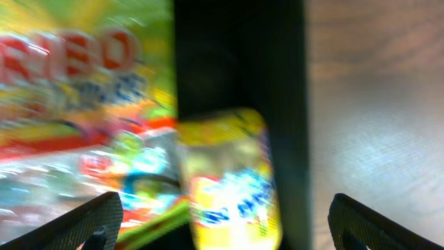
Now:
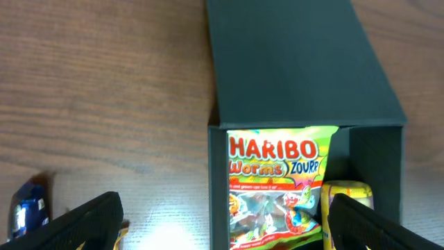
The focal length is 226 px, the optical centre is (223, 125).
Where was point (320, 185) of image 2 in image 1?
[168, 127]
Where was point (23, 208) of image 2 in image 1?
out of view
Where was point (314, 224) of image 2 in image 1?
[172, 198]
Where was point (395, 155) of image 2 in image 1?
[296, 34]
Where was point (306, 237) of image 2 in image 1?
[159, 223]
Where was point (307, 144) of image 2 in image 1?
[112, 39]
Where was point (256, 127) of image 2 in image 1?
out of view
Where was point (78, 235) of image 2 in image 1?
on the gripper
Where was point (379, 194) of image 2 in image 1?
[279, 127]
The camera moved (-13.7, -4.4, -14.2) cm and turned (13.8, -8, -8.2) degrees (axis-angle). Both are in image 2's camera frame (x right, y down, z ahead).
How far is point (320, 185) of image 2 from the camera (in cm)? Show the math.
In image 1: (168, 127)
Lens distortion: small
Corrected for the turn = (168, 127) rotated by (-13.8, 8, 8.2) degrees = (196, 176)
Disparity in x = 196 − 320 = -124 px
Pixels from centre = 196 − 223 = -27 px
Depth = (focal length × move right − pixels from centre × move ahead) ÷ disparity = (226 × (-13.7) − (-27) × (-14.2)) ÷ (-124) = (-3096.2 − 383.4) ÷ (-124) = -3479.6 ÷ (-124) = 28.1 cm
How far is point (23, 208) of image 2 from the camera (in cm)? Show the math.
In image 1: out of view, so can't triangulate
Depth by eye ≈ 20.9 cm
